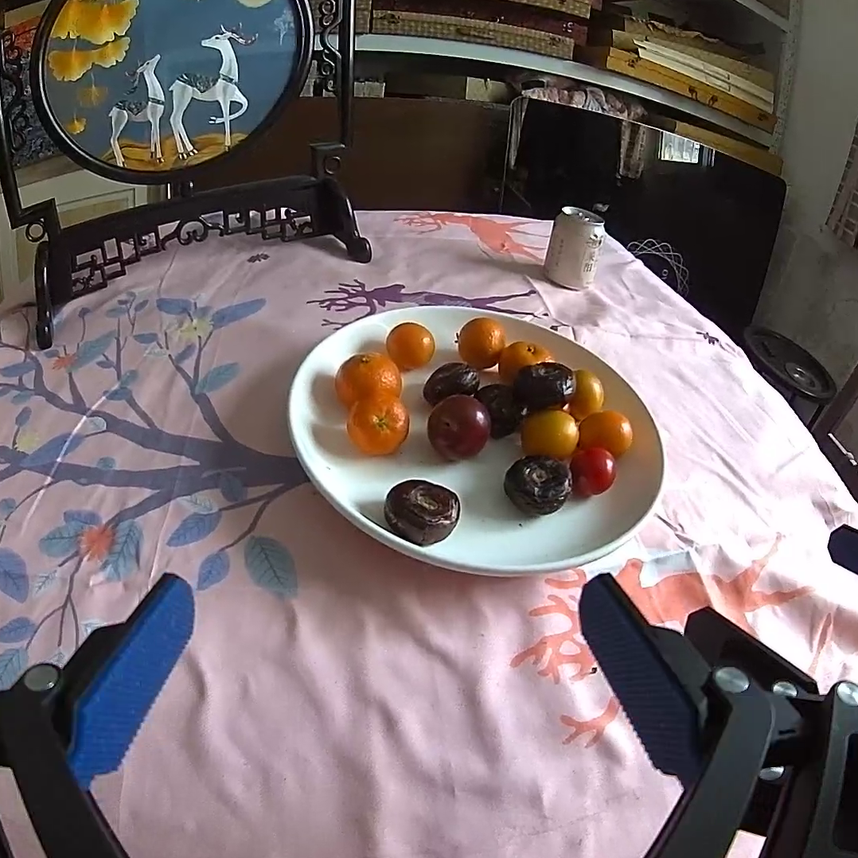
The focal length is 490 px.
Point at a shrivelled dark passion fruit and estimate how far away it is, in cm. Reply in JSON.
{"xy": [422, 509], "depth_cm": 25.5}
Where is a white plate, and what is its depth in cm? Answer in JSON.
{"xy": [493, 542], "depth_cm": 26.7}
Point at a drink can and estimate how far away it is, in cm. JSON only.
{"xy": [576, 236], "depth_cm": 49.4}
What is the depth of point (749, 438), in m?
0.348
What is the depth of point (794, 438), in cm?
34.7
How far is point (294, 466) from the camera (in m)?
0.306
